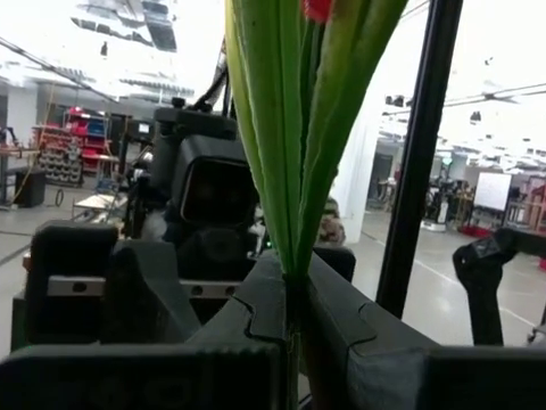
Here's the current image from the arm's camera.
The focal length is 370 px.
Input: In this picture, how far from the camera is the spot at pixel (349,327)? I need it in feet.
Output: 0.2 ft.
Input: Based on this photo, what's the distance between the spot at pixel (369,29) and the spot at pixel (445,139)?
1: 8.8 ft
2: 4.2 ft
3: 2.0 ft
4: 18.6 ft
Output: 4
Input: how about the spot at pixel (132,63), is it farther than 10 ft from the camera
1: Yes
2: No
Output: 1
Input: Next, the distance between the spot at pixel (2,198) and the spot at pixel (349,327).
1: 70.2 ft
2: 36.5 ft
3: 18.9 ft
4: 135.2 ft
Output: 3
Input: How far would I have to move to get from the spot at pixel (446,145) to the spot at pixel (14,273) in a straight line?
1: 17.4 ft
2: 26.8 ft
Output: 1
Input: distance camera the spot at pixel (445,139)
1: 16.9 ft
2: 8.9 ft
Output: 1
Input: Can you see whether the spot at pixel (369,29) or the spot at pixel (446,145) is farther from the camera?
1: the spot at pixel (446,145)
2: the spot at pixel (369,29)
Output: 1
